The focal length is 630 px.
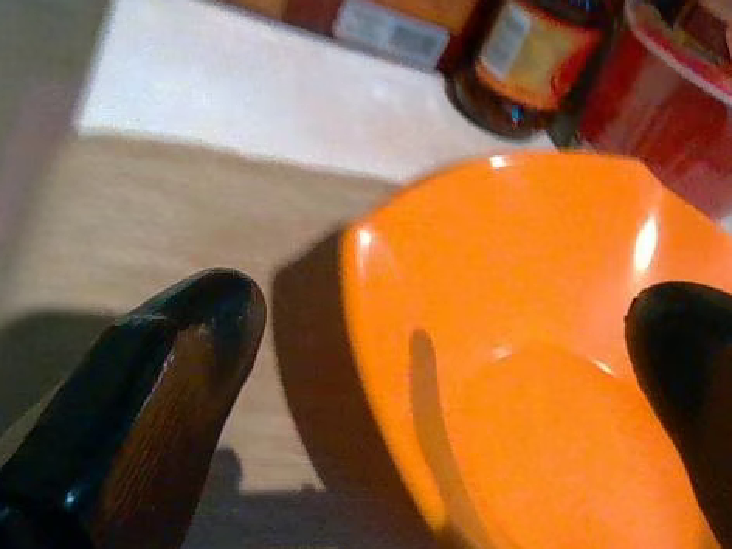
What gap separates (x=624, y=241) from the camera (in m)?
0.24

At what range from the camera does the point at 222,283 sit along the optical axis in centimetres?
9.8

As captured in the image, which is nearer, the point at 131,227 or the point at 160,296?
the point at 160,296

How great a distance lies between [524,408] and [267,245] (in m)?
0.11

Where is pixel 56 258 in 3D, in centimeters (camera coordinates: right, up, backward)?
(-9.8, 0.5, -20.5)

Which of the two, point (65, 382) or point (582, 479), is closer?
point (65, 382)

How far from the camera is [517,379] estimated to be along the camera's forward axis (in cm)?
22.6

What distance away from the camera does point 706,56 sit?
314 millimetres

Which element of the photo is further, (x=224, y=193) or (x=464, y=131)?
(x=464, y=131)

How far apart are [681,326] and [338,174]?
0.21m

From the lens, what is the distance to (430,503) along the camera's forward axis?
133 millimetres

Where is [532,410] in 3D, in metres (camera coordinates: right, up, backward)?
(0.058, -0.047, -0.220)

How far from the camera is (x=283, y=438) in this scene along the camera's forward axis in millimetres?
185

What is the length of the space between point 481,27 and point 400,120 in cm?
7.2

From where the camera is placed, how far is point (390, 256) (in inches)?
7.53

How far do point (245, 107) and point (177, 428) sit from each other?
0.784ft

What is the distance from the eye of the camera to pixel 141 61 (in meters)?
0.29

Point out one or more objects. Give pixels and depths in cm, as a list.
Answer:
- bowl (560, 394): 22.9 cm
